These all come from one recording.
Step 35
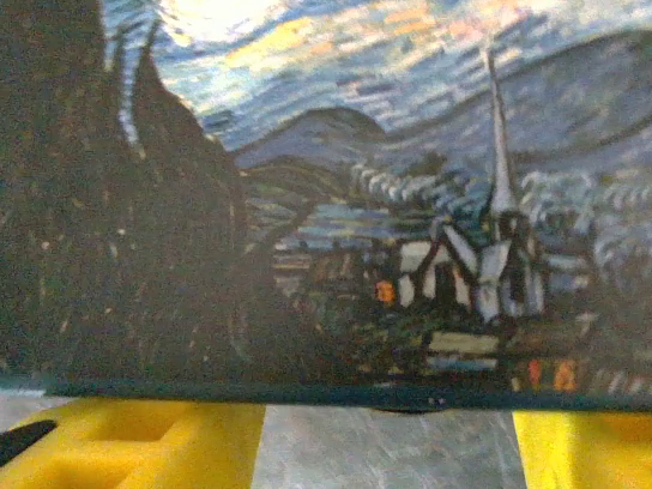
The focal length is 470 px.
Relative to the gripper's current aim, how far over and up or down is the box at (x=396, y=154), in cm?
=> 0.1cm to the right and 5.1cm up.
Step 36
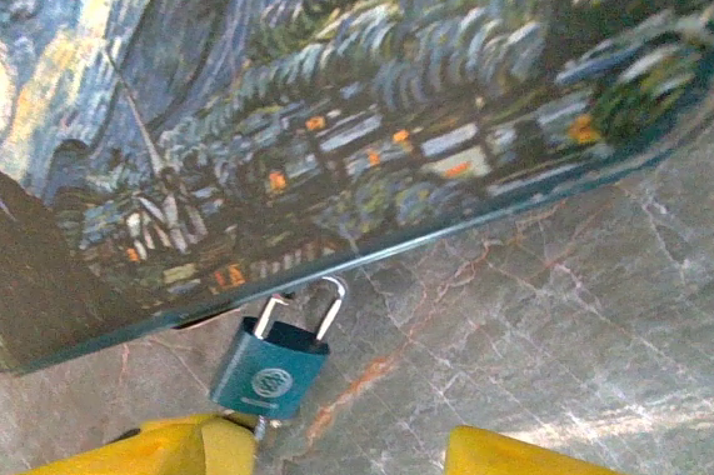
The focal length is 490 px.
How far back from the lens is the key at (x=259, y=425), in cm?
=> 14.0cm.
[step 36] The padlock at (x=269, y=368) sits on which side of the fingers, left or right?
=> Left.
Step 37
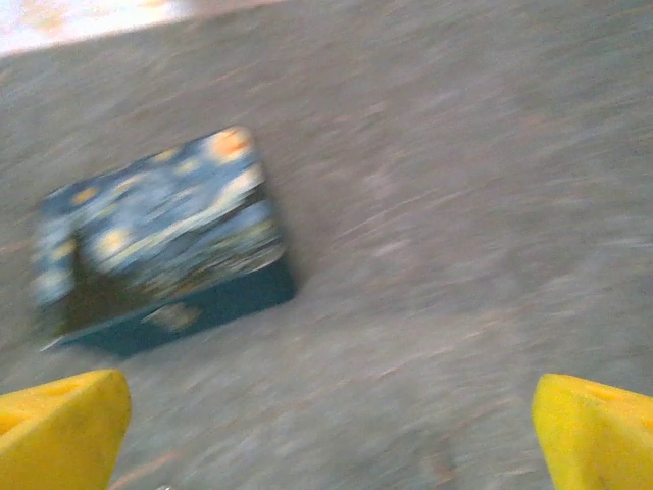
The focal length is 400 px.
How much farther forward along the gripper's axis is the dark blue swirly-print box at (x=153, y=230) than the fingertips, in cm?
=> 18.9cm.
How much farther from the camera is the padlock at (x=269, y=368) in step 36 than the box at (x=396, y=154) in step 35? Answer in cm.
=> 6.3cm.
